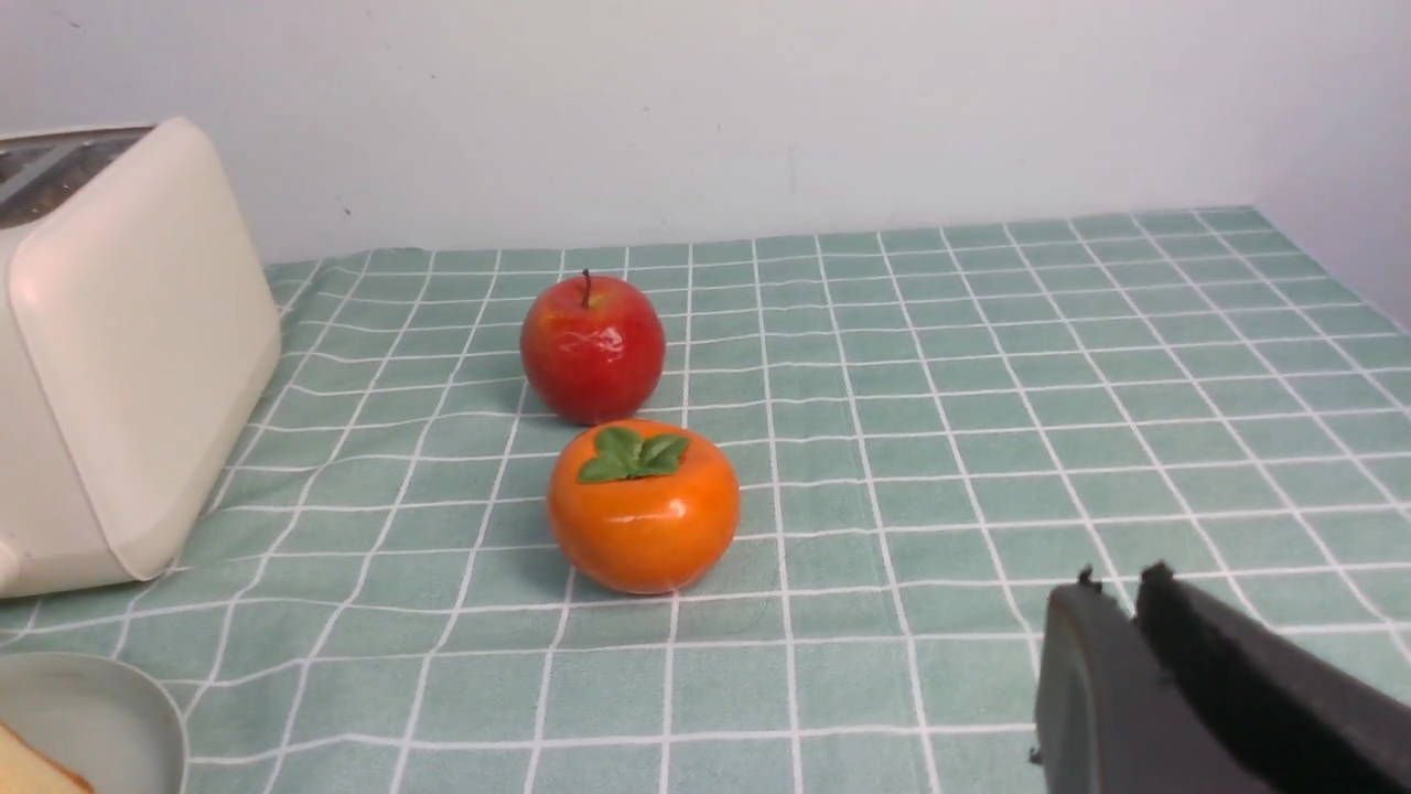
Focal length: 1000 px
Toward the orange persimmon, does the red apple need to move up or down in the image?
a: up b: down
b
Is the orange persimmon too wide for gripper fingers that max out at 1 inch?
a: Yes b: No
a
